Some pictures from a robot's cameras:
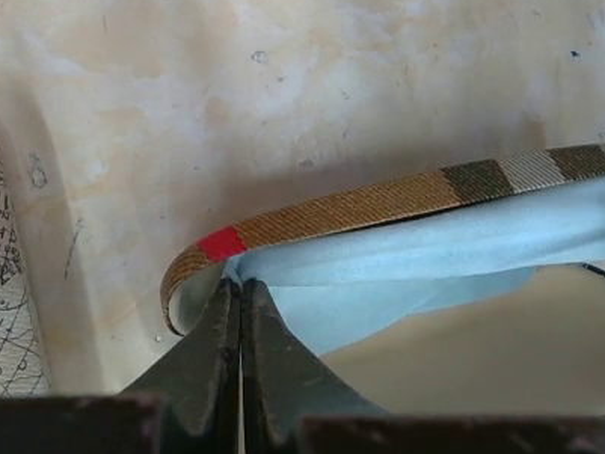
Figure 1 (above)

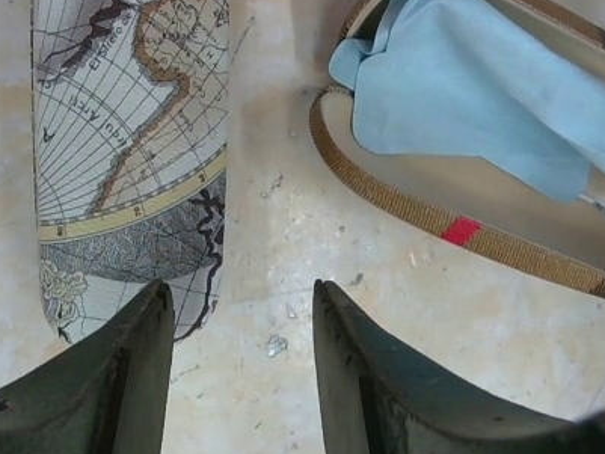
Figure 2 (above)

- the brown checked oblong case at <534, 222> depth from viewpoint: 23.2cm
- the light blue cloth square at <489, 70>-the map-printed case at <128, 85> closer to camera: the map-printed case
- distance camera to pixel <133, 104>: 17.0cm
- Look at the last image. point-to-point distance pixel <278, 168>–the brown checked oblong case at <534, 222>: 9.9cm
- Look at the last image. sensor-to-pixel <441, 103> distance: 23.6cm
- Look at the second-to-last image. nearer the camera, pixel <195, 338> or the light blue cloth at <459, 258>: pixel <195, 338>
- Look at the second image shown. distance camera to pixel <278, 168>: 23.0cm
